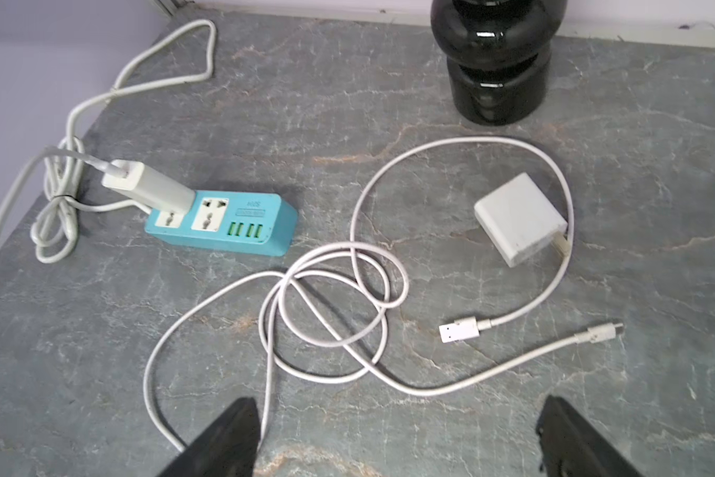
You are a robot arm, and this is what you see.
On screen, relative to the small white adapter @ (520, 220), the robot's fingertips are lower.
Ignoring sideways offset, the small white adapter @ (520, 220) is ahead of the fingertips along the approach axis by 17 cm.
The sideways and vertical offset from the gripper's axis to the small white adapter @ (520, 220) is 9 cm right and 3 cm down.
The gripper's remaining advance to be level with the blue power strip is 23 cm.
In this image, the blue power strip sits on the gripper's left.
